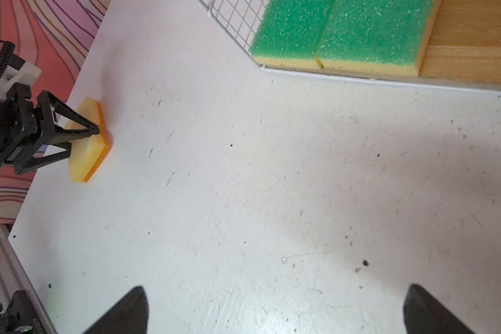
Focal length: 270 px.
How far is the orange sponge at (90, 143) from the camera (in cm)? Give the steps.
Actual span ≈ 12.3 cm
Edge pixels: (84, 182), (98, 102)
Apparent span = √((98 − 84)² + (182 − 102)²) = 81 px
Depth = focal length × actual span / apparent span = 270 × 12.3 / 81 = 41.0 cm
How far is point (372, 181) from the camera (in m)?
0.19
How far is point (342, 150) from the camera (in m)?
0.21
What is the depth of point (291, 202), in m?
0.22
